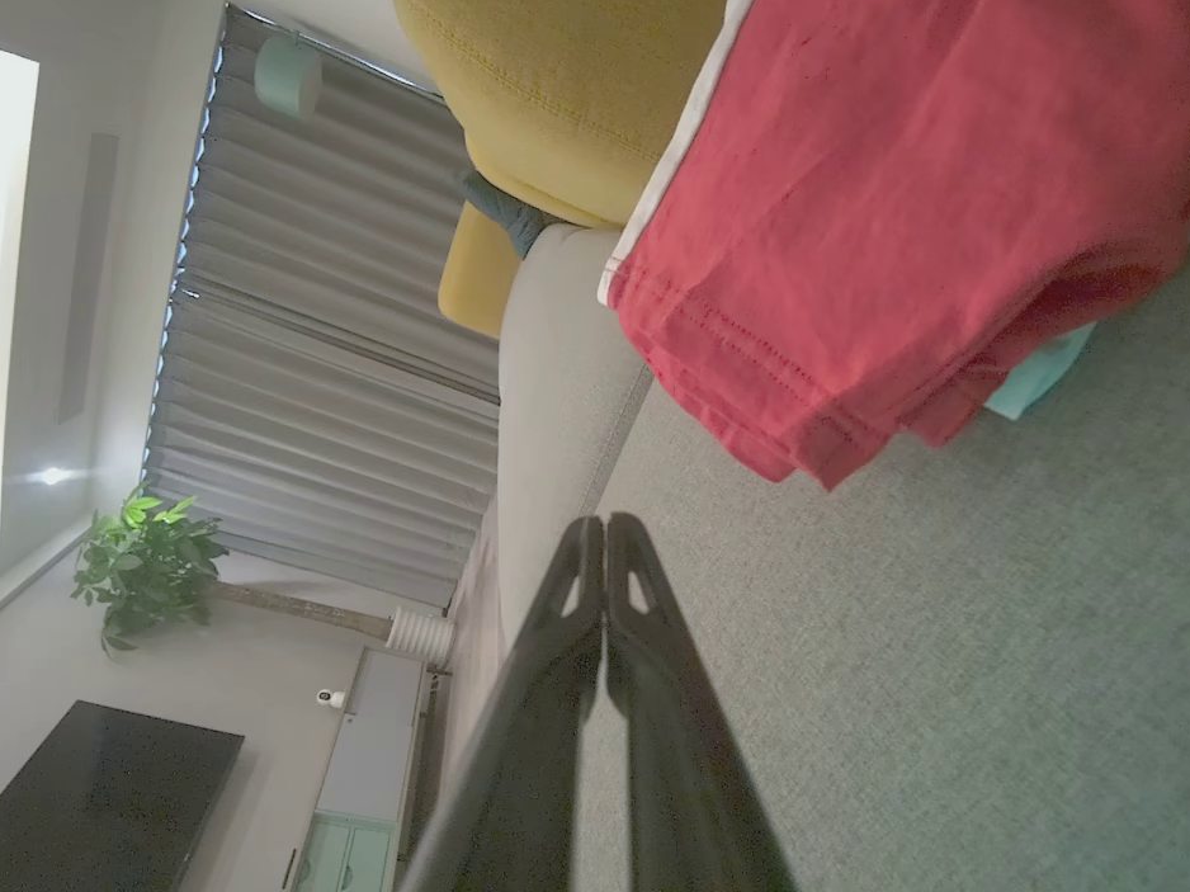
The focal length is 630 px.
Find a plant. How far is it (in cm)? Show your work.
Pixel: (149, 562)
Edge pixels: (128, 648), (163, 506)
Apparent size = √((163 − 128)² + (648 − 506)²) = 146 px
True size ≈ 74.3 cm
Depth = focal length × true size ÷ apparent size = 630 × 74.3 ÷ 146 = 320.6 cm
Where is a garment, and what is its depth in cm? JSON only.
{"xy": [928, 194], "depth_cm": 13.5}
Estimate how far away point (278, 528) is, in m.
4.085
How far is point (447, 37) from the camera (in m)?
0.481
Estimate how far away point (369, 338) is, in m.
3.723
